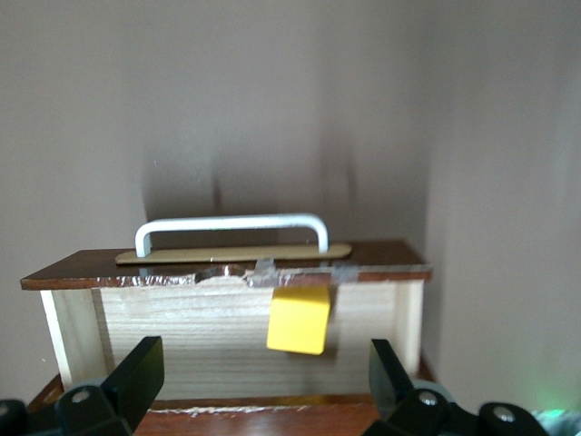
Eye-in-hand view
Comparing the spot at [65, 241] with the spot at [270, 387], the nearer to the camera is the spot at [270, 387].
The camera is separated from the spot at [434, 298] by 47.8 cm.
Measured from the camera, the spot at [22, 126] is 43.3 cm away.
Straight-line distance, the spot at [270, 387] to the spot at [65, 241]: 33.6 cm.
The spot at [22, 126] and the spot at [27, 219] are 12.1 cm apart.
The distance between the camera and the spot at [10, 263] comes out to 48.3 cm.
